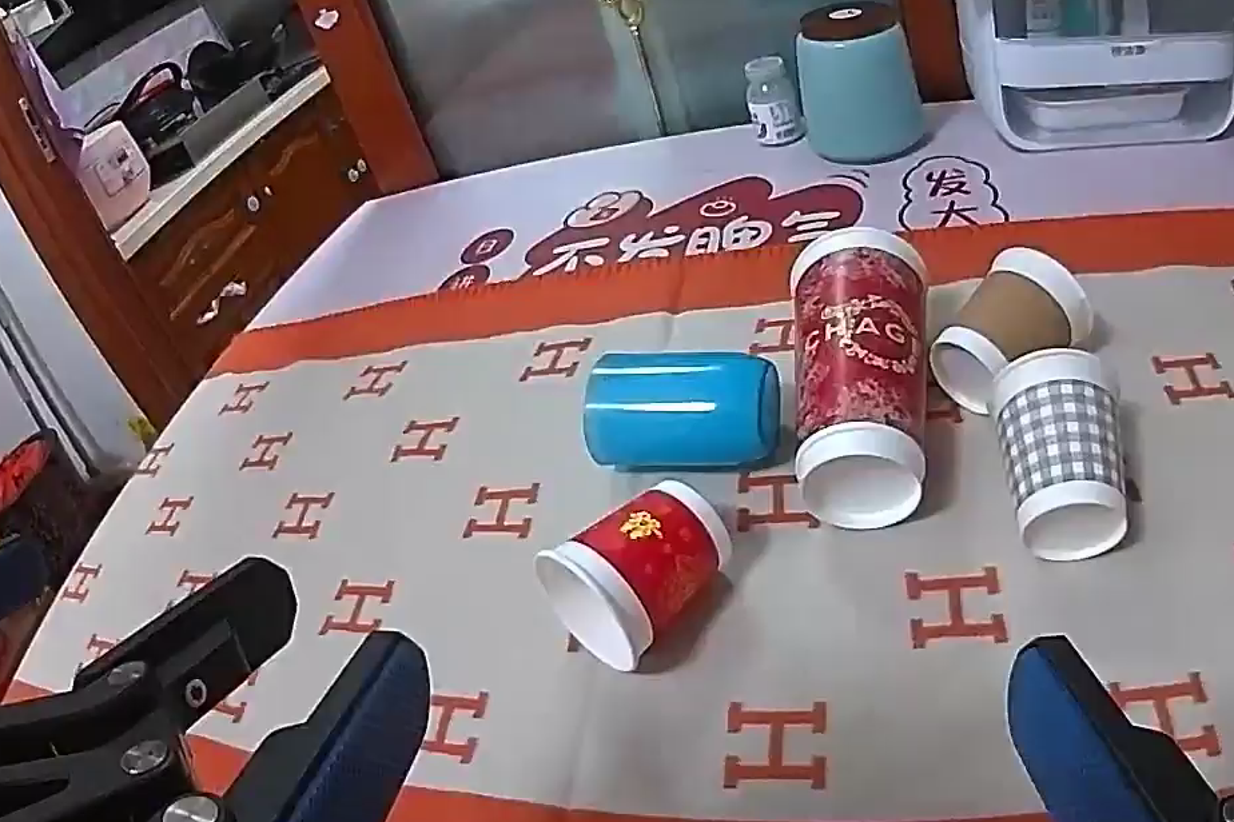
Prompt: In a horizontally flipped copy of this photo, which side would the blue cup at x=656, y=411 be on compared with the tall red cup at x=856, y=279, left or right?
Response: Right.

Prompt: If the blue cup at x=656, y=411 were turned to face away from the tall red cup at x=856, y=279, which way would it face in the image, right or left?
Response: Left.

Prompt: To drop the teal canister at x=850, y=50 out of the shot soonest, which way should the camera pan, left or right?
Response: Left.

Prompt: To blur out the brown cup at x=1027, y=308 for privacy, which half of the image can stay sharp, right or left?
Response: Left.

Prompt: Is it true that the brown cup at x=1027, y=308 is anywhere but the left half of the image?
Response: Yes.

